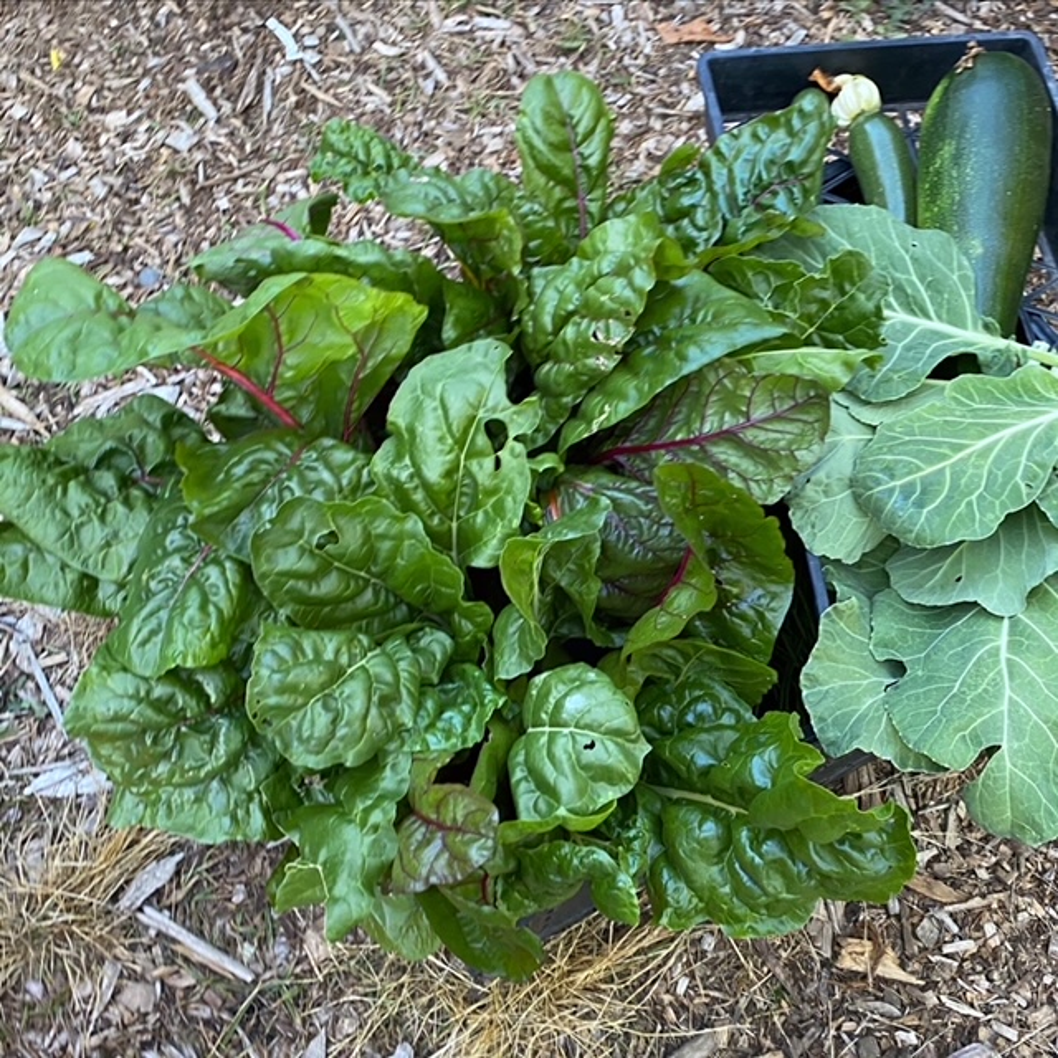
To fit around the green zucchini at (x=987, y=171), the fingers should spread 0.1 meters.
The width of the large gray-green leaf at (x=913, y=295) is 0.2 meters.
